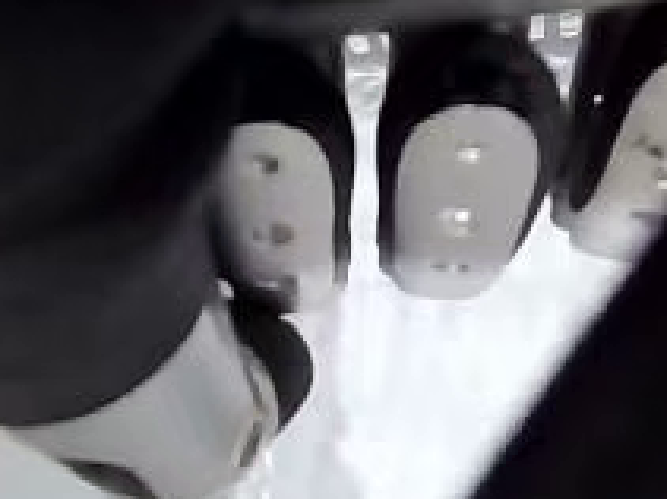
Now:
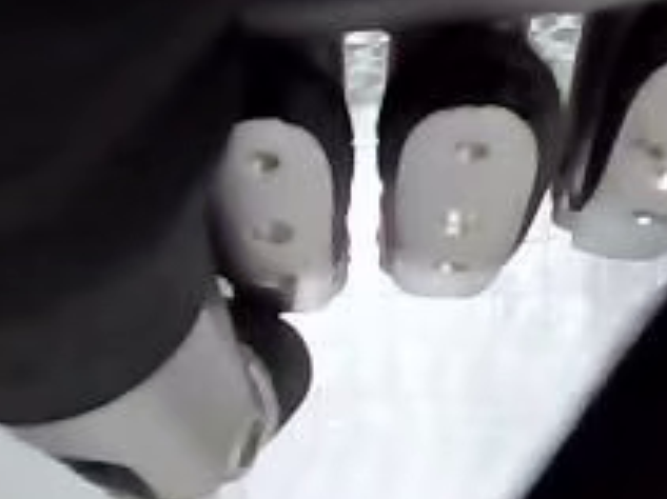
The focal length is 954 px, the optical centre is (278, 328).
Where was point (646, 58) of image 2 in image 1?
on the gripper
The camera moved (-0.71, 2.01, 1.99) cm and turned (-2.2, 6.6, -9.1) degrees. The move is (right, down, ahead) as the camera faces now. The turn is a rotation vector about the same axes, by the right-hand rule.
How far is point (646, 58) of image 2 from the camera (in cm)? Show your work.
Same point in image 1: it moves with the camera, so can't triangulate
Depth by eye ≈ 7.7 cm
